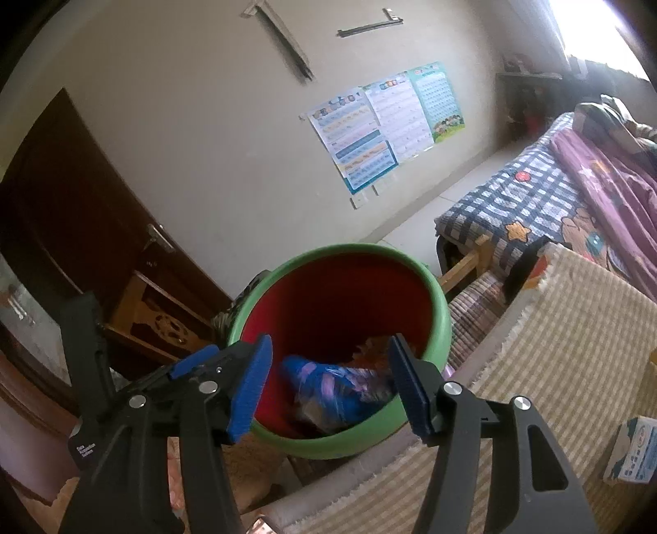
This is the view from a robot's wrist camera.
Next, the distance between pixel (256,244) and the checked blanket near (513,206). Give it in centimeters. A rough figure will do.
Roughly 130 centimeters in a straight line.
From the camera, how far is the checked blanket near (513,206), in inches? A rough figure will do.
27 inches or so.
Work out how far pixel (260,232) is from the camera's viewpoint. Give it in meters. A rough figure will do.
Depth: 1.39 meters.
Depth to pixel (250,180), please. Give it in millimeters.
Depth: 1231 millimeters.
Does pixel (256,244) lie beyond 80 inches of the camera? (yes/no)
no
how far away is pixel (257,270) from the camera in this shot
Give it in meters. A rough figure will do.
The camera is 1.50 meters from pixel (257,270).
